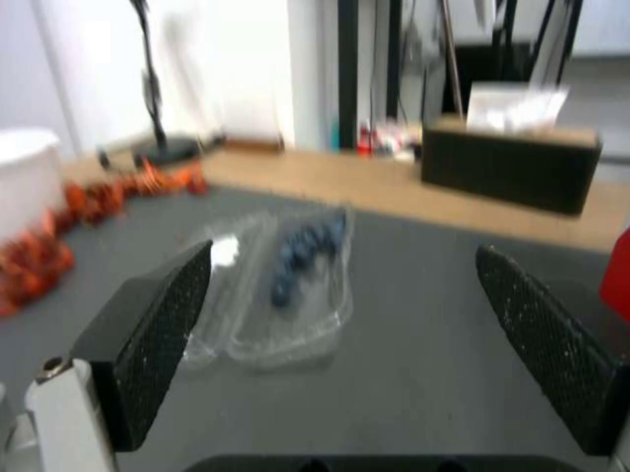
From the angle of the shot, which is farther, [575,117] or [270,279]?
[575,117]

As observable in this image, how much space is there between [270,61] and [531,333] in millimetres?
698

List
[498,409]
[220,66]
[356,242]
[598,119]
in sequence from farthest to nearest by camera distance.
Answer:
1. [598,119]
2. [220,66]
3. [356,242]
4. [498,409]

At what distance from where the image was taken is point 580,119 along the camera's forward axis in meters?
2.044

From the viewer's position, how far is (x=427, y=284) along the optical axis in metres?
0.335

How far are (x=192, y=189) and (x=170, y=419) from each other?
392 millimetres

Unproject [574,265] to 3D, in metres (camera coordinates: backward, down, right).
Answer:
(-0.349, 0.021, 0.283)

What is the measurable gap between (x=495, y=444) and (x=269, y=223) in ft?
1.100

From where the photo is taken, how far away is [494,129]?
48.2 cm

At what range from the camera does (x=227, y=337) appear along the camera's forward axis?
11.44 inches

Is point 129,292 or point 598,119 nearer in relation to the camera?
point 129,292

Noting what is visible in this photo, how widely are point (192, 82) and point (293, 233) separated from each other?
1.924 feet

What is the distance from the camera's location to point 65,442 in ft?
0.180

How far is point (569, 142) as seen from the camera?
41.7cm

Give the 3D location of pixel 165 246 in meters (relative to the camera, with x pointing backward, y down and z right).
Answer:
(-0.427, 0.006, -0.203)

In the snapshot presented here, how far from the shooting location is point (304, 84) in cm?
77.8

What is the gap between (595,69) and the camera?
192.6 centimetres

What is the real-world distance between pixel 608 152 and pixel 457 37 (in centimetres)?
110.9

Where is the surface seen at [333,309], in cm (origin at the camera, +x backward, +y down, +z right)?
(-31.2, 5.0, 1.6)

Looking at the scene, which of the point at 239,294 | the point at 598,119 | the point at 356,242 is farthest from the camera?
the point at 598,119

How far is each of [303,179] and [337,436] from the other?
1.419 ft

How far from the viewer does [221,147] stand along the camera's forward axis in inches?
31.27

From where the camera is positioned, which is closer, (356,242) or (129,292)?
(129,292)
